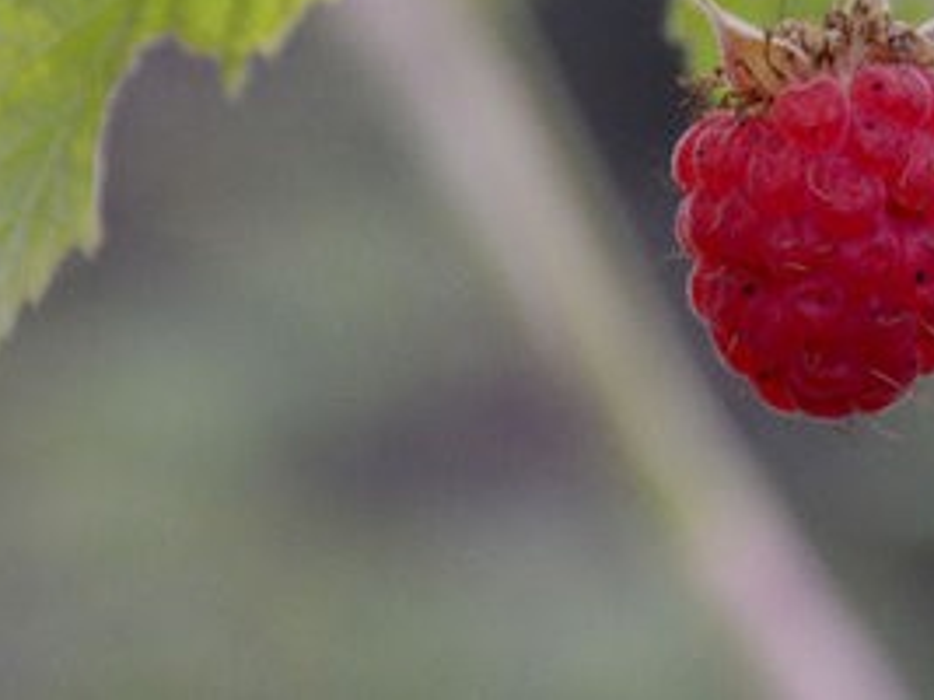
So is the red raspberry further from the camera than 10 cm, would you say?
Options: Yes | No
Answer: Yes
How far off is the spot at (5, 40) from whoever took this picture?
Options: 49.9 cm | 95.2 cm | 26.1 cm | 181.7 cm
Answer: 26.1 cm
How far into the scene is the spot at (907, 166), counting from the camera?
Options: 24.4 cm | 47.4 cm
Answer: 24.4 cm
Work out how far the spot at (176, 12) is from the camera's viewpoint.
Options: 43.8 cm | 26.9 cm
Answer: 26.9 cm
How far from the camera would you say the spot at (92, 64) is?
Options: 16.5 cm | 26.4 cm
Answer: 26.4 cm
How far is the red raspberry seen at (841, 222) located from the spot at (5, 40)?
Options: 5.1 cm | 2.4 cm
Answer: 5.1 cm
